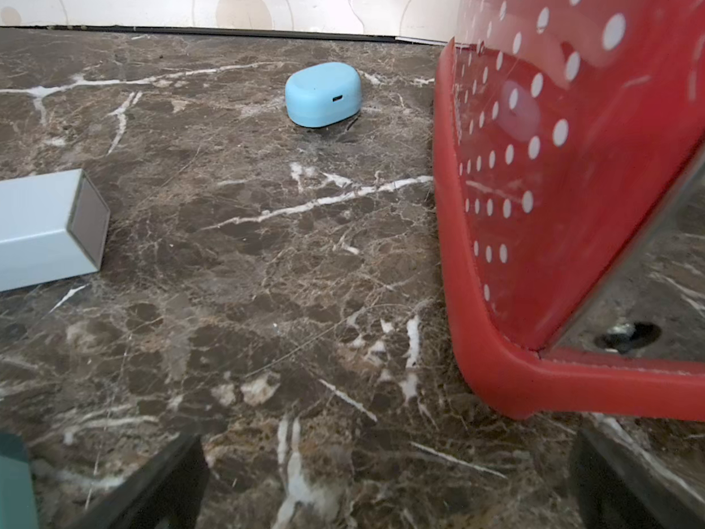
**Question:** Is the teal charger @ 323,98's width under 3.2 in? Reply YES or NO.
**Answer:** YES.

